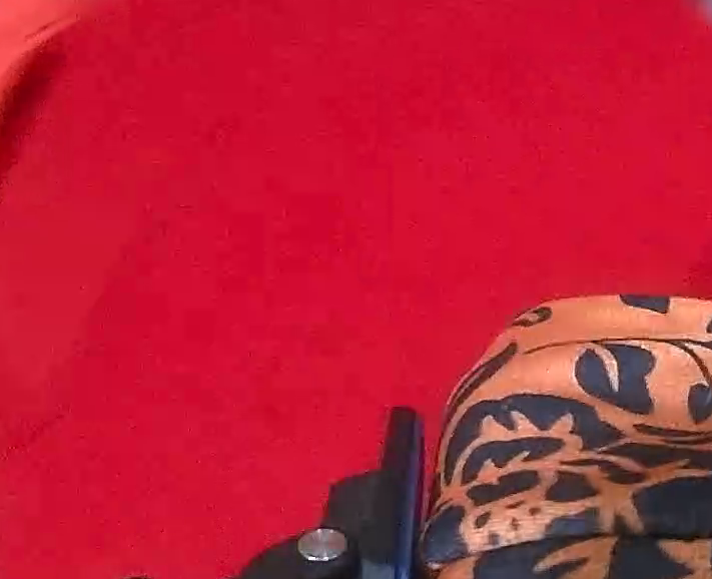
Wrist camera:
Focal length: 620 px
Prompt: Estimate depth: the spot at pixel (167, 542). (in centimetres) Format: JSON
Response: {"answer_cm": 44.8}

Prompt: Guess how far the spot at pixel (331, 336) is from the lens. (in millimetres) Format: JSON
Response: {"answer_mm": 369}

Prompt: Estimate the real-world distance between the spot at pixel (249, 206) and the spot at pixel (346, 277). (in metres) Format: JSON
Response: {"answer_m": 0.083}

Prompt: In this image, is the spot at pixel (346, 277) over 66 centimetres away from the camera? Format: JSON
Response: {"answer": false}

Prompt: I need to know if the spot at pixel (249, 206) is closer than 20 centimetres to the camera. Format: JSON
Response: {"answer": false}

